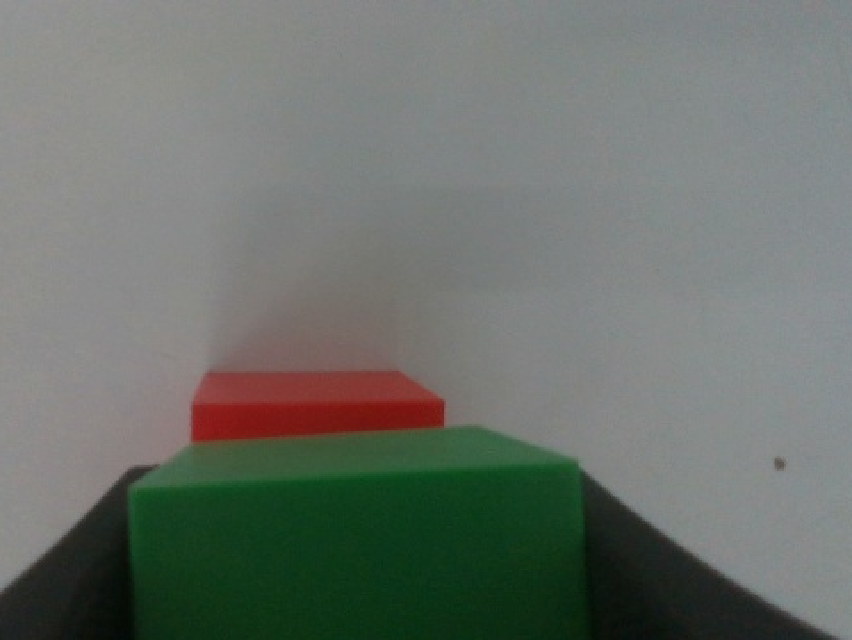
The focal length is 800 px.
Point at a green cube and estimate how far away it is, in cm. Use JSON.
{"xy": [360, 535], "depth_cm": 9.5}
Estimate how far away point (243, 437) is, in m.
0.162
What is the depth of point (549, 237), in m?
0.211
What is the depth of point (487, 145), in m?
0.208
